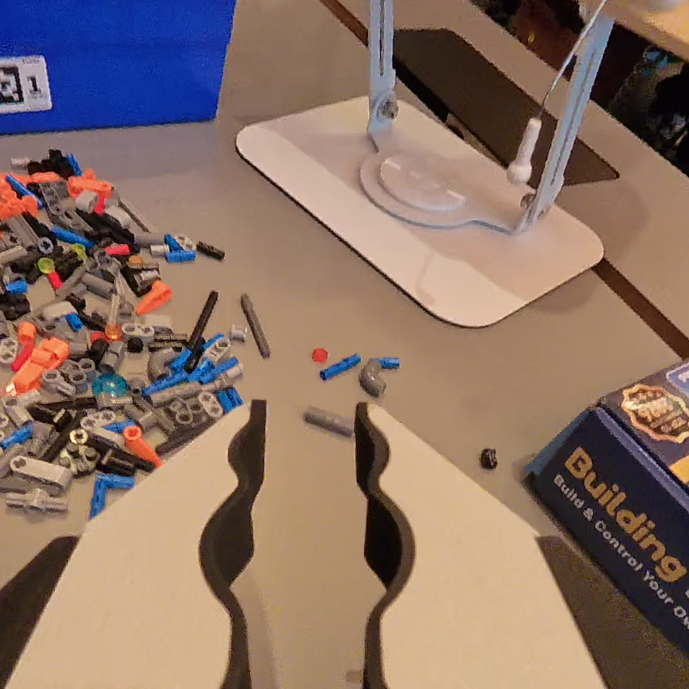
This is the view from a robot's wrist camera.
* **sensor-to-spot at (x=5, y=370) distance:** 12 in
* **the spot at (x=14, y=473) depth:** 10 in
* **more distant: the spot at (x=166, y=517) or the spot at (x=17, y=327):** The spot at (x=17, y=327)
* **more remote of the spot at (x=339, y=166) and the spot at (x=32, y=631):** The spot at (x=339, y=166)
